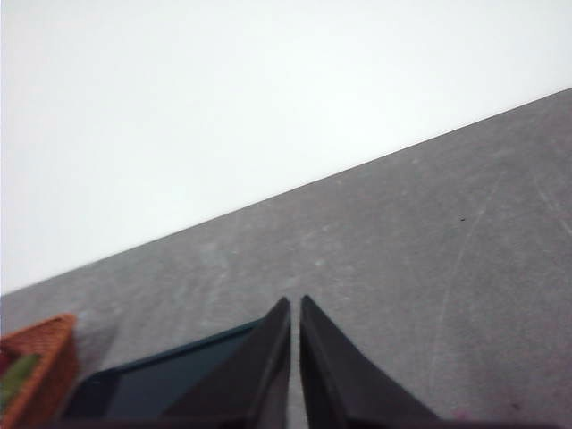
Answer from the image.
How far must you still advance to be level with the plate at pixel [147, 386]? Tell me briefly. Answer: That'd be 0.240m.
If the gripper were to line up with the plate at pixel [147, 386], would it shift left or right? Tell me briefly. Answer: Should be left.
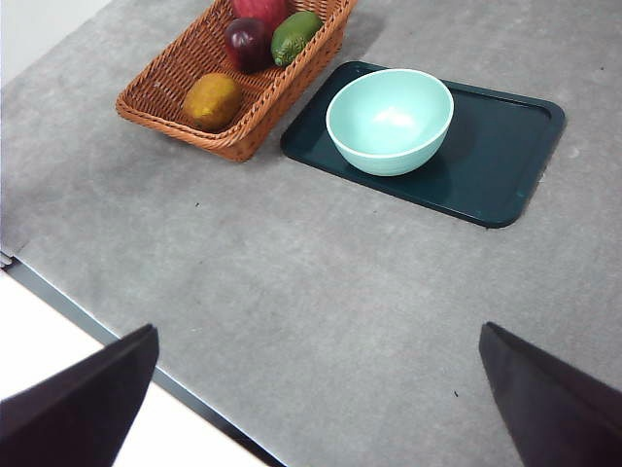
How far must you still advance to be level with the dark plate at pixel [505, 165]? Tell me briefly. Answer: That'd be 0.312m.
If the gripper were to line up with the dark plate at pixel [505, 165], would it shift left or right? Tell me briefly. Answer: Should be right.
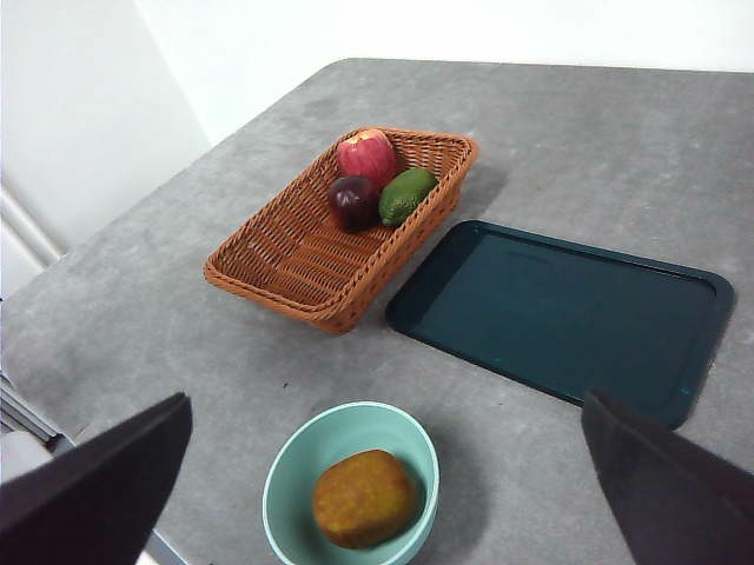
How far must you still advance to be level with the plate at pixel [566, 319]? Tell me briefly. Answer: That'd be 0.309m.
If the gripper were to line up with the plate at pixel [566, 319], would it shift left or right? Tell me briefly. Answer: Should be right.
